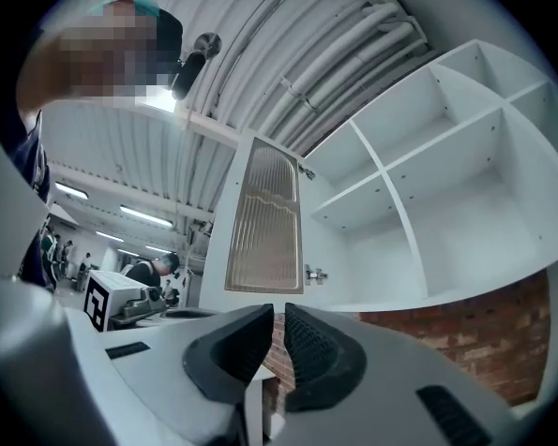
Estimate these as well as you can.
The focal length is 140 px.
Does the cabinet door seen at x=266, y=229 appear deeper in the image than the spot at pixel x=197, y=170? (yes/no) No
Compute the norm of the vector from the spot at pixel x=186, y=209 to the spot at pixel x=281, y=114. About 255.9 centimetres
